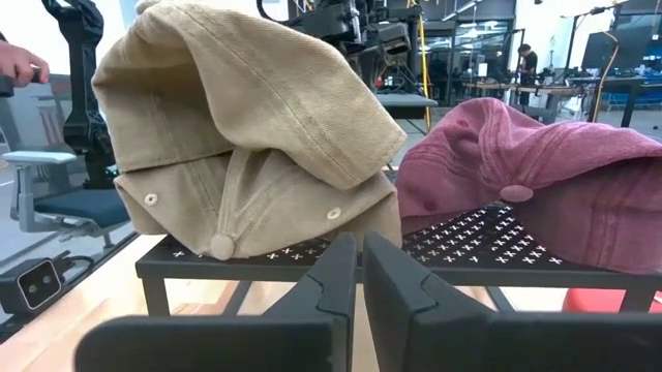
Query: how much to move the arm left or right and up or down so it lines up with the tan hat at pixel (x=256, y=134)
A rough figure will do.
Result: 5 centimetres left and 2 centimetres up to line up with the tan hat at pixel (x=256, y=134).
Query: does the gripper need to shift left to line up with the maroon hat at pixel (x=573, y=172)
Yes or no?
Result: no
Query: Would the maroon hat at pixel (x=573, y=172) remain out ahead of the end effector after it moves 20 centimetres forward? Yes or no?
Result: no
Query: What forward advance puts the fingertips level with the tan hat at pixel (x=256, y=134)? A rough figure will do.
Result: I'd say 10 centimetres.
